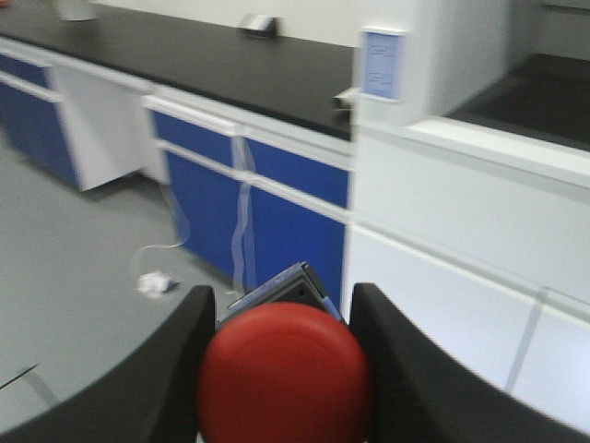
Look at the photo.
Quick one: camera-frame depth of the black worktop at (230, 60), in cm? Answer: Somewhere near 155.1 centimetres.
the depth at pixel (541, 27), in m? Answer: 1.184 metres from the camera.
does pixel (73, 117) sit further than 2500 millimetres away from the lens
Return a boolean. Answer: false
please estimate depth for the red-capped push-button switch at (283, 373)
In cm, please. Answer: The depth is 9.3 centimetres.
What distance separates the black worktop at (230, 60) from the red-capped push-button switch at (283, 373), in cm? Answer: approx 155.6 centimetres
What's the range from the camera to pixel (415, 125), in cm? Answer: Estimated at 78.4 centimetres.
